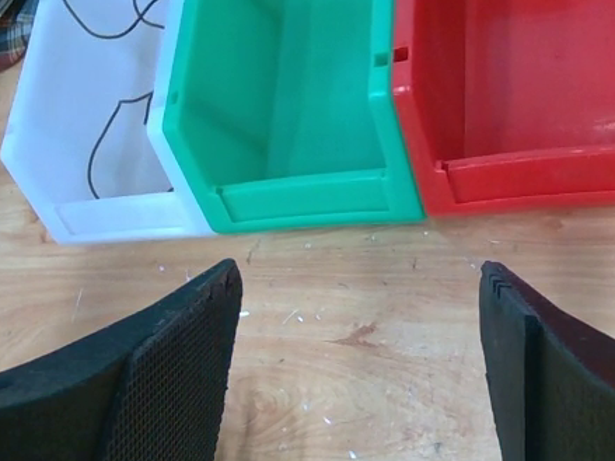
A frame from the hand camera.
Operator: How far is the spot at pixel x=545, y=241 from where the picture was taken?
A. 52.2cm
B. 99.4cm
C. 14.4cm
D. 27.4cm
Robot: D
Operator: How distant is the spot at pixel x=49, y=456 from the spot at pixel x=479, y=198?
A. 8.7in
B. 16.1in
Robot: A
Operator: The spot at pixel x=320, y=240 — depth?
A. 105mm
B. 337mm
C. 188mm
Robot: B
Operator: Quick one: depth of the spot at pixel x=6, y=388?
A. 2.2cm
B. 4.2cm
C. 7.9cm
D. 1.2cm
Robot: C
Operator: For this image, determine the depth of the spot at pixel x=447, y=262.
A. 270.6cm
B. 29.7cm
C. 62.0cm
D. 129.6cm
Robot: B
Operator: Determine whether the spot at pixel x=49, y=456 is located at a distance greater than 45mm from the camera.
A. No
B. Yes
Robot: B
